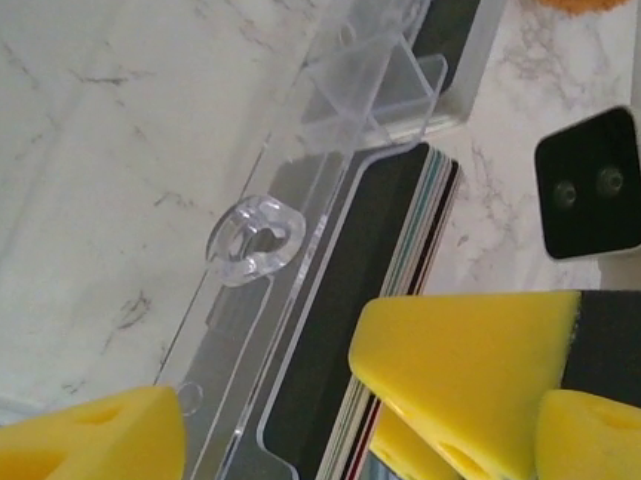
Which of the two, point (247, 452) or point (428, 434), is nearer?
point (428, 434)

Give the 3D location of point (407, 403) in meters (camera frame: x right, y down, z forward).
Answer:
(0.016, 0.029, 0.103)

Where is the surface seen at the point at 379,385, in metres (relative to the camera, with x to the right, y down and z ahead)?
(0.011, 0.027, 0.108)

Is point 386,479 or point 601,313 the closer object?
point 601,313

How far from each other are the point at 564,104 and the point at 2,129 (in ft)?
1.488

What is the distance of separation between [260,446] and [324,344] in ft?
0.086

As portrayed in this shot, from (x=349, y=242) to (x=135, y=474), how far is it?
3.10 inches

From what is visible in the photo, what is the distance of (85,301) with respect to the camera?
6.84 inches

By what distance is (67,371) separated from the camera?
0.562ft

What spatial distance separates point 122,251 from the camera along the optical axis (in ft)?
0.597

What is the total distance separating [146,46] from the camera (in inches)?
7.24

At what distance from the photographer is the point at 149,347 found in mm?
191

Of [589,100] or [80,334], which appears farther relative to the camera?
[589,100]

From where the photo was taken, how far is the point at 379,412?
128 mm

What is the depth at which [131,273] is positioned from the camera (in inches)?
7.28

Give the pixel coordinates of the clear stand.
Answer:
[103, 271]

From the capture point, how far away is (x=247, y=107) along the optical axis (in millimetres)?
217

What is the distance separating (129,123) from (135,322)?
0.062 metres
